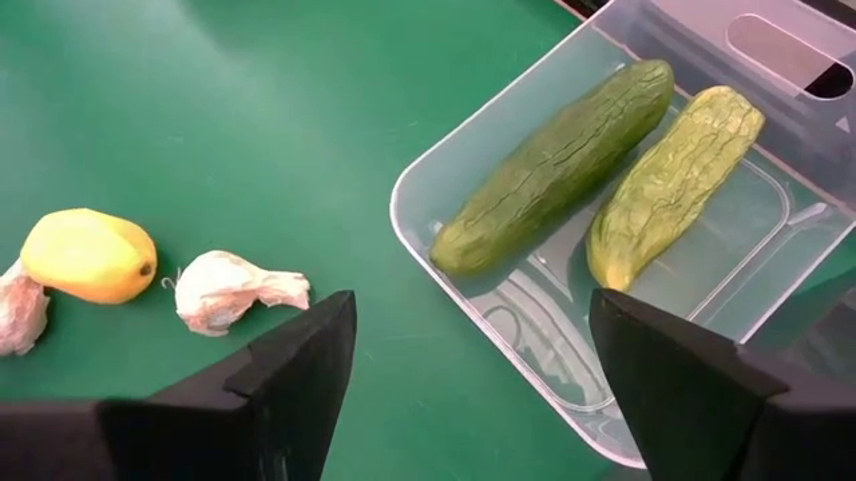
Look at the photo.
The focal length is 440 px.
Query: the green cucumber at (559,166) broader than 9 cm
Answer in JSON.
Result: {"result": false}
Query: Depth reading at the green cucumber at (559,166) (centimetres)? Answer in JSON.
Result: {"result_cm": 21.2}
